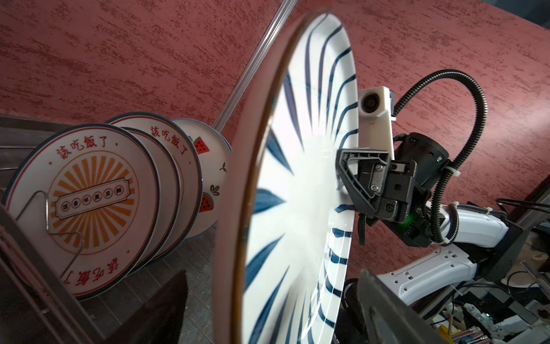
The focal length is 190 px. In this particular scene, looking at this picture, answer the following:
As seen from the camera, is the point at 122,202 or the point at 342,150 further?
the point at 122,202

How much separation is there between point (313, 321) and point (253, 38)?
87.5cm

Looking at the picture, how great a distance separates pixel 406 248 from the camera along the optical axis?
2.195 feet

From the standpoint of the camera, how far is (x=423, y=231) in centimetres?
28.1

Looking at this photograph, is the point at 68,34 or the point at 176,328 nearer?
the point at 176,328

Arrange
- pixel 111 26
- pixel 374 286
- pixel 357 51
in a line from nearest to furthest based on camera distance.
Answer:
pixel 374 286
pixel 111 26
pixel 357 51

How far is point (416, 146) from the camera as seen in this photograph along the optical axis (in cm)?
26.8

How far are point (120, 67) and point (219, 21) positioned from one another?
320mm

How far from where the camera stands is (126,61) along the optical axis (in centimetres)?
48.9

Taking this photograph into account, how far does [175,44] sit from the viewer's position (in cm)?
55.4

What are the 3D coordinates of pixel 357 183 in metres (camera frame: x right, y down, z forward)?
(0.084, 0.012, 0.193)

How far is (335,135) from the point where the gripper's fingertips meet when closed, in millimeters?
119

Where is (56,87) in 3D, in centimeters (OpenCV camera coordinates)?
(-47.3, -17.0, 42.1)

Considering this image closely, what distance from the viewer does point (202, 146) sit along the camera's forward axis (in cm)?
36.9

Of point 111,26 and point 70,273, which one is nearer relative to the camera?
point 70,273

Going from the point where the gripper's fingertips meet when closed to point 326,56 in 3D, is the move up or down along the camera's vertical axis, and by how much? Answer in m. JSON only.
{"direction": "up", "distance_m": 0.108}

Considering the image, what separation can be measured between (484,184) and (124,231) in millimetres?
912

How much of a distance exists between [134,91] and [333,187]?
623mm

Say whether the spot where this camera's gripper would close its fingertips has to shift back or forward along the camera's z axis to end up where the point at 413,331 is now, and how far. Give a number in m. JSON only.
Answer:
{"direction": "back", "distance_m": 0.034}

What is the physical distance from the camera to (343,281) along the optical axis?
0.199 metres

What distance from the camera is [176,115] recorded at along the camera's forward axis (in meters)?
0.708

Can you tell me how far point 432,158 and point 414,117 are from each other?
0.509 meters

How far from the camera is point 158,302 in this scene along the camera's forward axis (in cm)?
7.3

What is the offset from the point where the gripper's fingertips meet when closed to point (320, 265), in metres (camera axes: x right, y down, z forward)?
(0.041, 0.022, 0.067)

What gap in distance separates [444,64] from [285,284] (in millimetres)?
856

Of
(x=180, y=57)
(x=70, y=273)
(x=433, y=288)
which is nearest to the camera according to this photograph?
(x=70, y=273)

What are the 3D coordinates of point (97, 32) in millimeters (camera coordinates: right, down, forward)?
(-378, -280, 415)
